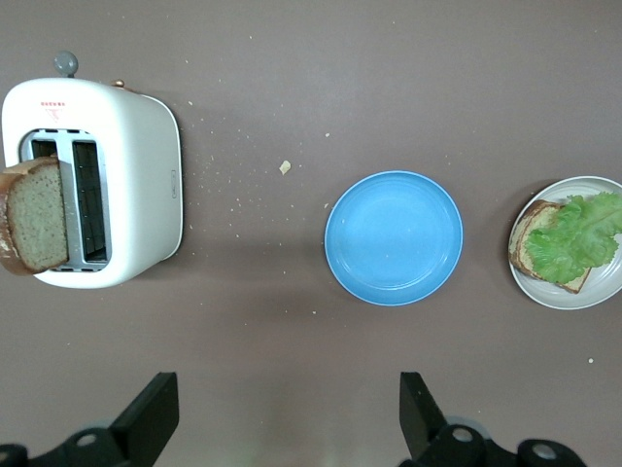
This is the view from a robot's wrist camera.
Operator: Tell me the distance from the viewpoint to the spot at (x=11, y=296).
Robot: 583 mm
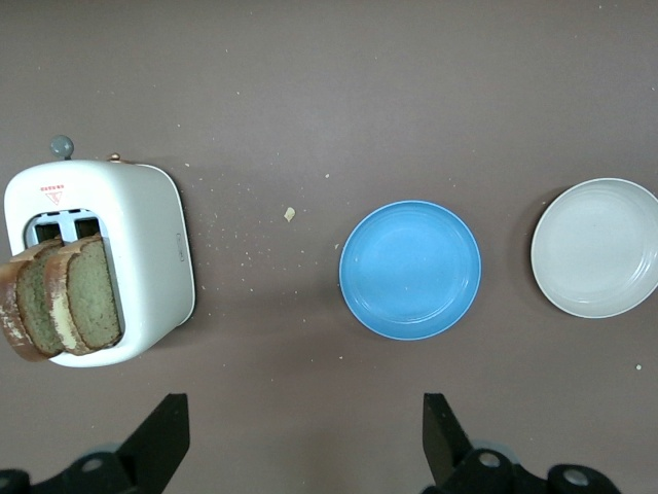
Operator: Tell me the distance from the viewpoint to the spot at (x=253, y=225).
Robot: 568 mm
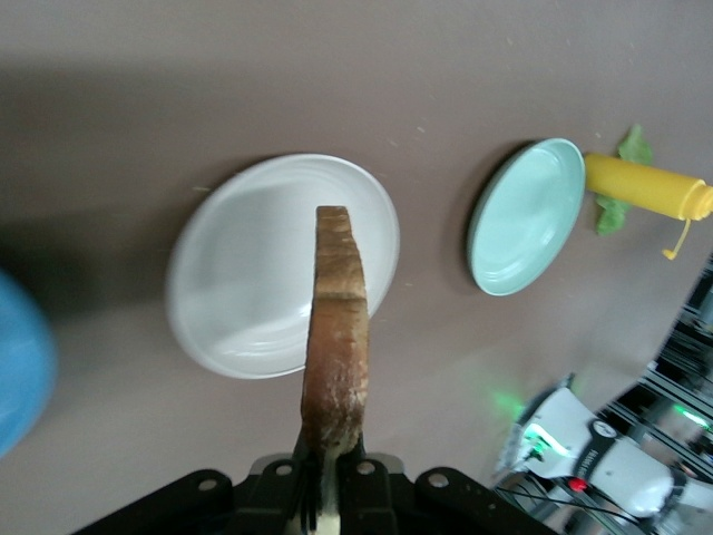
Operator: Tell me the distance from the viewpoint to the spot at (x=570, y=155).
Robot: 522 mm
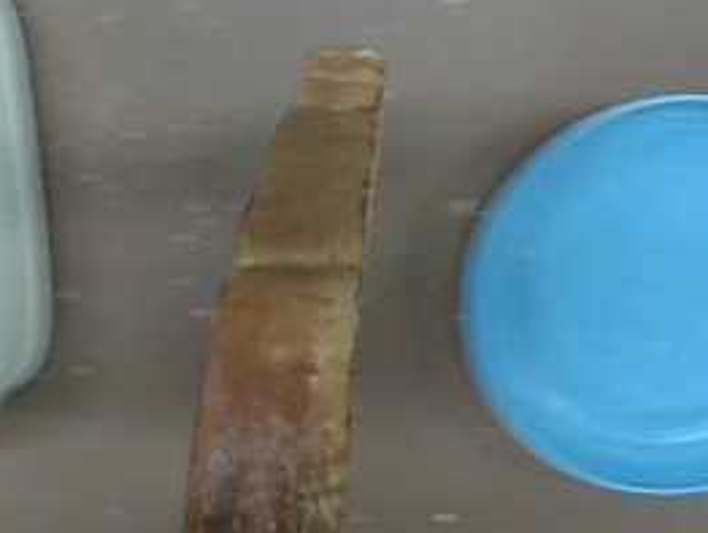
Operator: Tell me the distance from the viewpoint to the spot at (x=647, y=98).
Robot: 495 mm
